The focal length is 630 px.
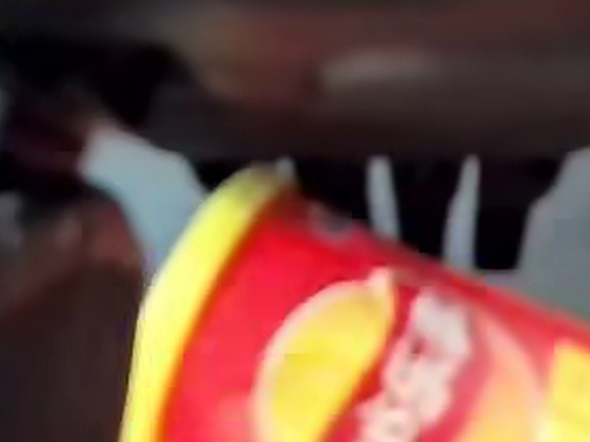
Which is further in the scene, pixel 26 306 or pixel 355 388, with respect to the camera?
pixel 355 388

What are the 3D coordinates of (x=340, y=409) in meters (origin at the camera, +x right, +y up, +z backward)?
(0.008, -0.033, -0.110)

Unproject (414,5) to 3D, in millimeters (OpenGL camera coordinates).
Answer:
(10, 18, -53)

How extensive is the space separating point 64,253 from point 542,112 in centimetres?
5.2

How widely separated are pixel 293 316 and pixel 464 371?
0.105 feet

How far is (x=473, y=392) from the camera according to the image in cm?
10.7

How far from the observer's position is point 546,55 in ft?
0.186

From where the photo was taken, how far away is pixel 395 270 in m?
0.117

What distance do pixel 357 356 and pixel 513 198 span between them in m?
0.047

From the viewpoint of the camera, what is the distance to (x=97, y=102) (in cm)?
6.9

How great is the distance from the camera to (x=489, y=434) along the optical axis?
0.105 metres

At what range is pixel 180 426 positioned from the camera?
0.383ft

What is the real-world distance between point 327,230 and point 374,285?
14 millimetres

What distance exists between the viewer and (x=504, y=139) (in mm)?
72

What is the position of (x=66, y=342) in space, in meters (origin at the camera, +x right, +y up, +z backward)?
(-0.024, -0.013, -0.074)

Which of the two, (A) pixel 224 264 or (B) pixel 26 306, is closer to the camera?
(B) pixel 26 306

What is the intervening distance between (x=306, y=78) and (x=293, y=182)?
0.204ft

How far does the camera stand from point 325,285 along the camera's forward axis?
0.115 m

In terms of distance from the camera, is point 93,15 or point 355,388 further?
point 355,388

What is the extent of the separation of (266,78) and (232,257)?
0.056 meters

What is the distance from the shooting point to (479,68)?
0.060m
